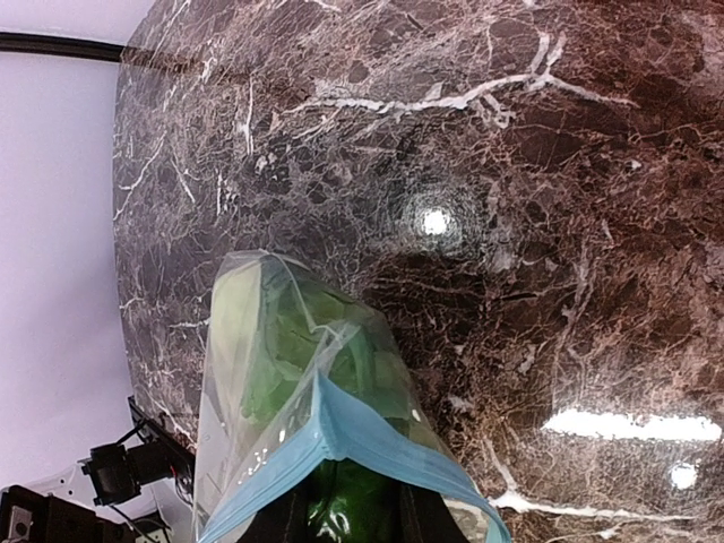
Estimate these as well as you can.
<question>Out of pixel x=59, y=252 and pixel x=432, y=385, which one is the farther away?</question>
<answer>pixel x=59, y=252</answer>
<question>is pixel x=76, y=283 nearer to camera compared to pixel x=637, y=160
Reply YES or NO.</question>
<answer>NO</answer>
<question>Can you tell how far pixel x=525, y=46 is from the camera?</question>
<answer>153mm</answer>
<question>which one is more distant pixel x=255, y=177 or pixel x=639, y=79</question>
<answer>pixel x=255, y=177</answer>
